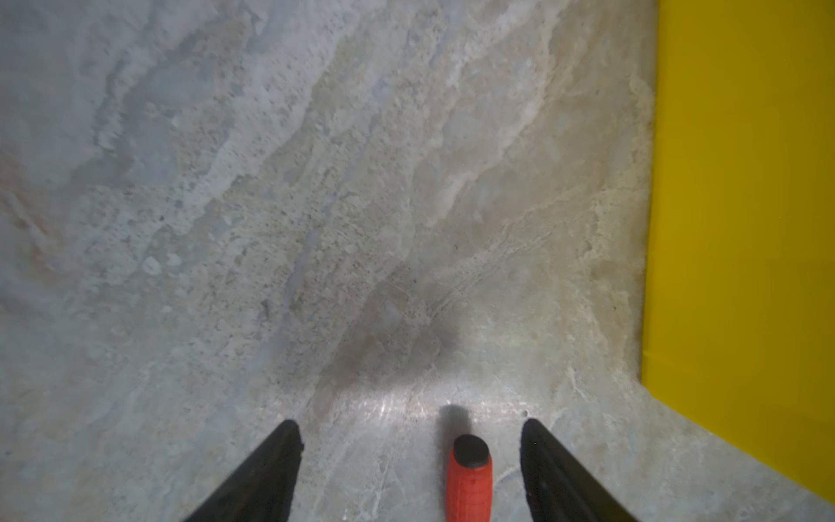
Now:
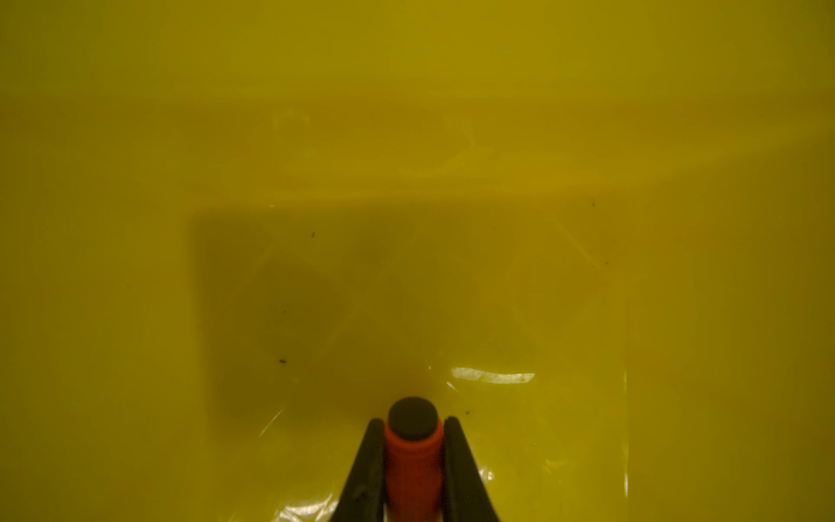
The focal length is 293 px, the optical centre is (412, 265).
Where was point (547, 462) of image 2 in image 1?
out of view
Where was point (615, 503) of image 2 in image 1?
out of view
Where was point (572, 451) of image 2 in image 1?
out of view
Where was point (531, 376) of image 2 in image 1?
out of view
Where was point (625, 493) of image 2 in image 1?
out of view
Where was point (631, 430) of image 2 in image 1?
out of view
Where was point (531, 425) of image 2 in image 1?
out of view
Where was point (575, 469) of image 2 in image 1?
out of view
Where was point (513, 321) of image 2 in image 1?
out of view
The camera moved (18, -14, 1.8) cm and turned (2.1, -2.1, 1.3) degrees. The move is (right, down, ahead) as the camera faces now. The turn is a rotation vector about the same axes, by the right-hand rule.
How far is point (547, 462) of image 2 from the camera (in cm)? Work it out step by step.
In image 1: out of view, so can't triangulate
Depth ≈ 11.8 cm
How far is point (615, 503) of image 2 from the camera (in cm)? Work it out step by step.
In image 1: out of view, so can't triangulate
Depth ≈ 12.0 cm
